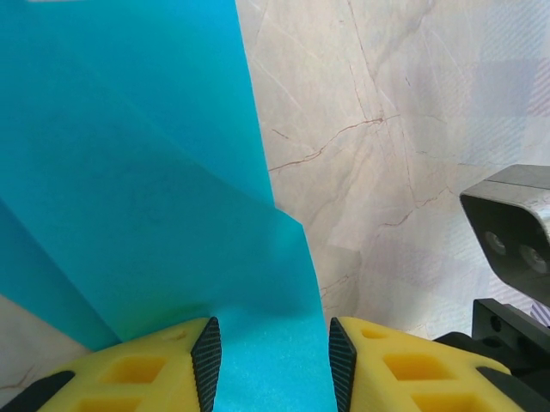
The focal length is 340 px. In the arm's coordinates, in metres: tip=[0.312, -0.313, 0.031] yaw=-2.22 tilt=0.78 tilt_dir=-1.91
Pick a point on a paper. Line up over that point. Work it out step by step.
Paper: at (155, 172)
Where the gripper would land: (250, 320)
Offset right in the picture ≈ -0.024 m
Offset up in the picture ≈ 0.047 m
Picture right, in the arm's axes = (cos(yaw), sin(yaw)) = (cos(-2.22), sin(-2.22)) = (-0.605, -0.797)
Picture up, in the arm's axes = (-sin(yaw), cos(yaw)) = (0.797, -0.605)
Move = offset right × picture right + offset up × picture up = -0.024 × (-0.605, -0.797) + 0.047 × (0.797, -0.605) = (0.052, -0.009) m
New position = tip + move = (0.312, -0.313) + (0.052, -0.009) = (0.364, -0.322) m
Length of the move = √(0.052² + (-0.009)²) = 0.053 m
Already lined up (within 0.02 m)? 0.053 ≥ 0.02, so no
